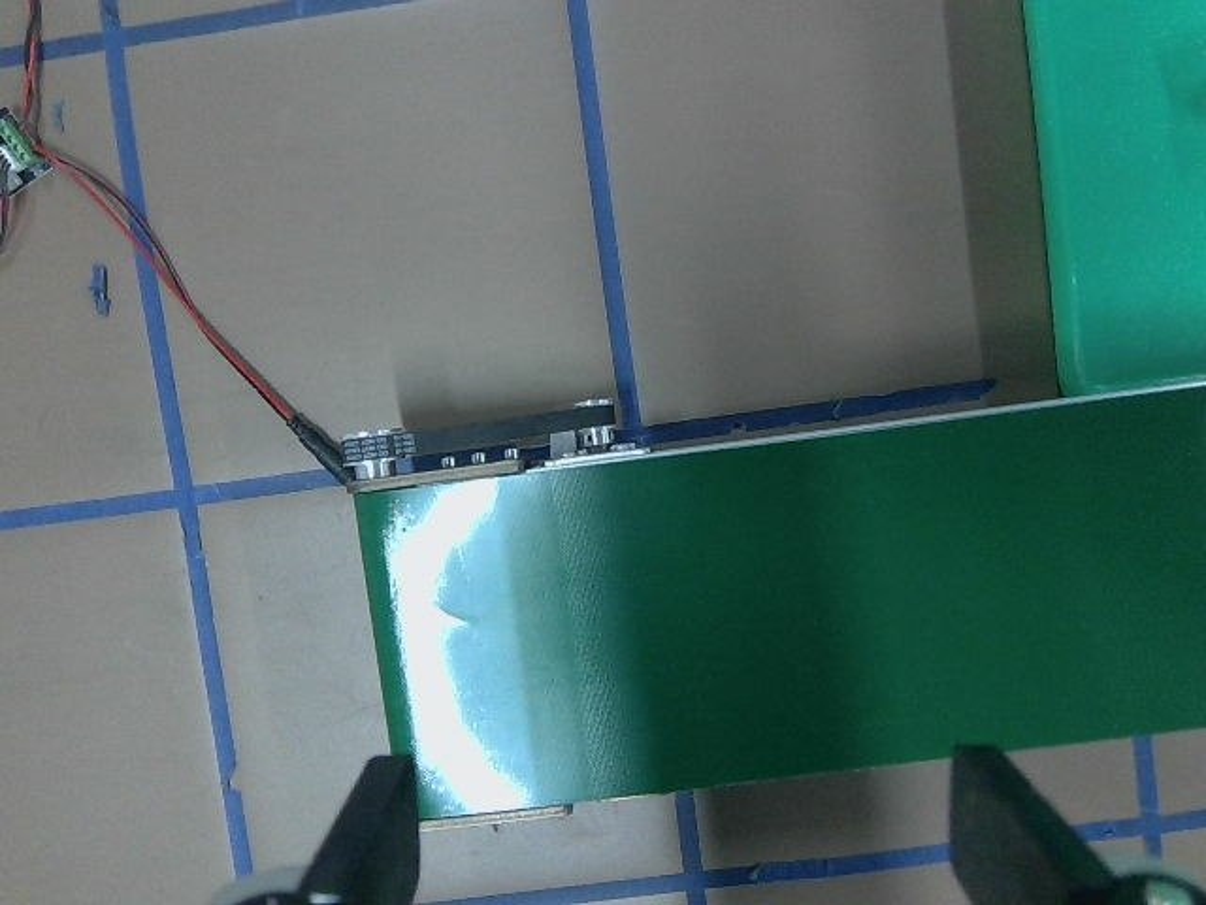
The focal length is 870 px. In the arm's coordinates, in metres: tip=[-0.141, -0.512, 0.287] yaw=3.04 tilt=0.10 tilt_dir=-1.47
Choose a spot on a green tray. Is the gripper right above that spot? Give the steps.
Green tray: pixel (1116, 65)
Where the gripper would land: (651, 578)
Gap right in the picture: about 0.238 m
Gap up in the picture: about 0.244 m
Picture right, in the arm's axes = (cos(yaw), sin(yaw)) = (cos(3.04), sin(3.04)) = (-0.995, 0.101)
Picture up, in the arm's axes = (-sin(yaw), cos(yaw)) = (-0.101, -0.995)
Move = gap right * picture right + gap up * picture up = 0.238 * (-0.995, 0.101) + 0.244 * (-0.101, -0.995) = (-0.261, -0.219) m
Goal = tip + move = (-0.141, -0.512) + (-0.261, -0.219) = (-0.402, -0.731) m
Distance to move = sqrt((-0.261)^2 + (-0.219)^2) = 0.341 m
Lined up (within 0.02 m)? 0.341 >= 0.02, so no
